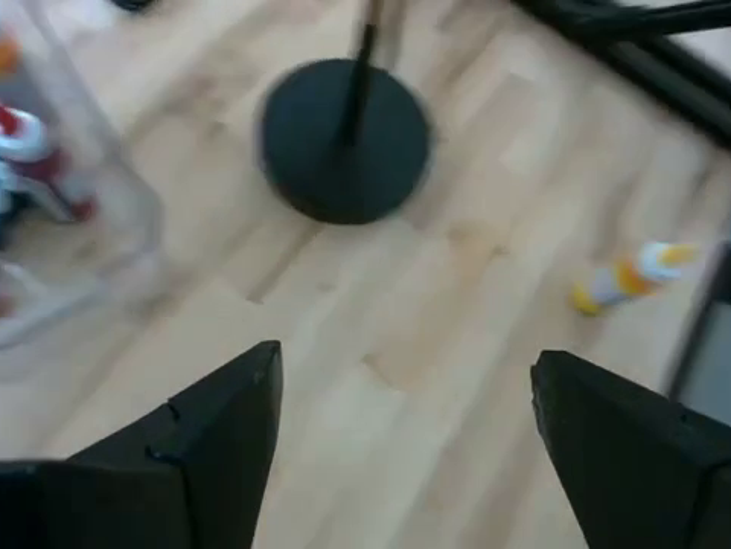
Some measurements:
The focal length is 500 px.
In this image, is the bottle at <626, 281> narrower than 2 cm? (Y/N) N
